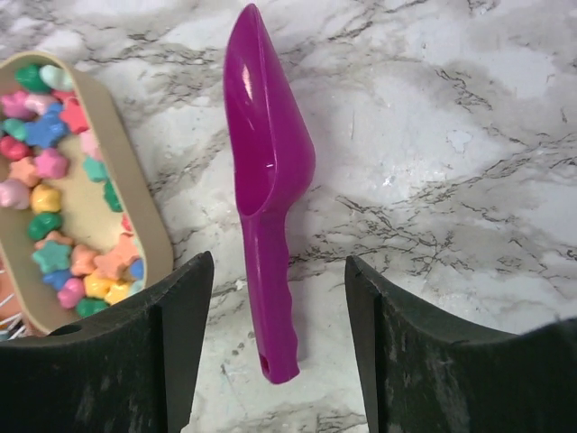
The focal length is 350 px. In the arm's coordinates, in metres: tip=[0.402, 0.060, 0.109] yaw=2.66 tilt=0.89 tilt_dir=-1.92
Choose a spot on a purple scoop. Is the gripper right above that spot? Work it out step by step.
Purple scoop: pixel (266, 198)
Going straight down, the gripper lands at: (308, 247)
Error right in the picture ≈ -0.019 m
Error up in the picture ≈ 0.032 m
Picture right, in the arm's axes = (cos(yaw), sin(yaw)) = (cos(2.66), sin(2.66)) = (-0.886, 0.463)
Picture up, in the arm's axes = (-sin(yaw), cos(yaw)) = (-0.463, -0.886)
Move = error right × picture right + error up × picture up = -0.019 × (-0.886, 0.463) + 0.032 × (-0.463, -0.886) = (0.002, -0.037) m
Target = tip + move = (0.402, 0.060) + (0.002, -0.037) = (0.404, 0.023) m
Length of the move = √(0.002² + (-0.037)²) = 0.037 m
Lined up (within 0.02 m)? 0.037 ≥ 0.02, so no
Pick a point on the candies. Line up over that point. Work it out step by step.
Candies: pixel (54, 207)
Going straight down, the gripper lands at: (308, 247)
Error right in the picture ≈ -0.192 m
Error up in the picture ≈ 0.033 m
Picture right, in the arm's axes = (cos(yaw), sin(yaw)) = (cos(2.66), sin(2.66)) = (-0.886, 0.463)
Picture up, in the arm's axes = (-sin(yaw), cos(yaw)) = (-0.463, -0.886)
Move = error right × picture right + error up × picture up = -0.192 × (-0.886, 0.463) + 0.033 × (-0.463, -0.886) = (0.155, -0.118) m
Target = tip + move = (0.402, 0.060) + (0.155, -0.118) = (0.557, -0.058) m
Length of the move = √(0.155² + (-0.118)²) = 0.195 m
Lined up before moving (within 0.02 m)? 0.195 ≥ 0.02, so no
